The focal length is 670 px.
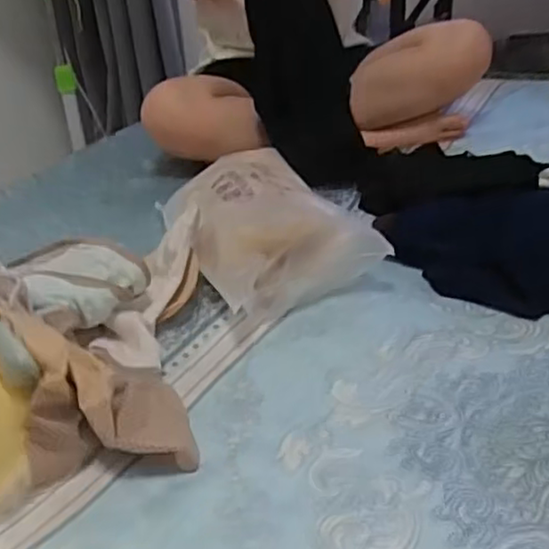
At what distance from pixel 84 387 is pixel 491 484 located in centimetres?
33.2

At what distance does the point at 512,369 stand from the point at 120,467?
364mm

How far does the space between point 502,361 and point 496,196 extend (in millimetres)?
194

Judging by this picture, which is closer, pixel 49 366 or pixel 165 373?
pixel 49 366

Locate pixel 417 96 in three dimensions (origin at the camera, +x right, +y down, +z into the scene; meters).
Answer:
(0.239, -0.297, 1.134)

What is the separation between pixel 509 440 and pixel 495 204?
10.85 inches

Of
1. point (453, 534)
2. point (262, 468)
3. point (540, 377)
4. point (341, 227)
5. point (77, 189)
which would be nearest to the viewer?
point (453, 534)

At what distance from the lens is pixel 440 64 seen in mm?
1109

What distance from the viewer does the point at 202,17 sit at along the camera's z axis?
1300mm

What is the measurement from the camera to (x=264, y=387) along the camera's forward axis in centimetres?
63.5

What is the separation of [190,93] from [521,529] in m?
0.81

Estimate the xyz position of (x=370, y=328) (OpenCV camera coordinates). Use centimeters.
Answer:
(10.0, 5.6, 69.9)

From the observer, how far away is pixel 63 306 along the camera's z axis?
2.059ft

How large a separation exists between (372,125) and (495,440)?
2.376ft

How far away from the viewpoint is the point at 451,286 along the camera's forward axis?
73.9 cm

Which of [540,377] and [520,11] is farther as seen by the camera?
[520,11]

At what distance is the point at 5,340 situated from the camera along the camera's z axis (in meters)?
0.52

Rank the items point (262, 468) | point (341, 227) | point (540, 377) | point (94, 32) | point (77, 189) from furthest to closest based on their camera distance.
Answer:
1. point (94, 32)
2. point (77, 189)
3. point (341, 227)
4. point (540, 377)
5. point (262, 468)

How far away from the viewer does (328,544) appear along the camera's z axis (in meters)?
0.48

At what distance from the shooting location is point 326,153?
1.02 metres

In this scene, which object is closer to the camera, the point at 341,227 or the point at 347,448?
the point at 347,448

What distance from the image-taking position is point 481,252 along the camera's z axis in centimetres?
71.9

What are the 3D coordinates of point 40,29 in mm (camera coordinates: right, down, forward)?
(-653, -682, 1874)
